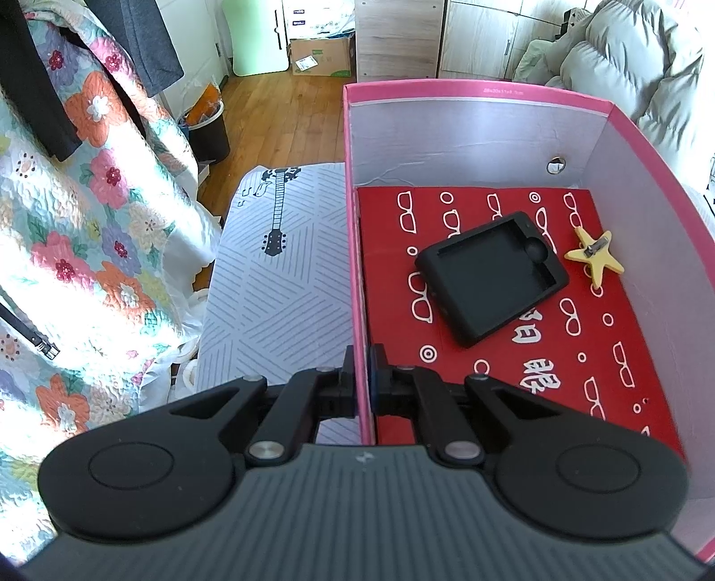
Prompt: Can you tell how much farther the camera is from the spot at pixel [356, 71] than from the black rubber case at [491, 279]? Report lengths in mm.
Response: approx. 1473 mm

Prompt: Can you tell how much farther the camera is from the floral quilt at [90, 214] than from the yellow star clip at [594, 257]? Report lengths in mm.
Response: approx. 328 mm

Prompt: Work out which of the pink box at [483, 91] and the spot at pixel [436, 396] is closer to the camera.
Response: the spot at pixel [436, 396]

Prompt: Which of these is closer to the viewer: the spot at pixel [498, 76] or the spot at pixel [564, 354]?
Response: the spot at pixel [564, 354]

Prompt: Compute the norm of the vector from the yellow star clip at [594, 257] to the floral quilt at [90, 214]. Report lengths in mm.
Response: approx. 828 mm

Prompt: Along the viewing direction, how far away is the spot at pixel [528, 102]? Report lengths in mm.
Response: approx. 178 mm

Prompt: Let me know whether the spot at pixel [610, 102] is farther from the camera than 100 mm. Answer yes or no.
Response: yes

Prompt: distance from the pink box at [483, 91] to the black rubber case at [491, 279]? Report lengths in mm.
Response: approx. 117 mm

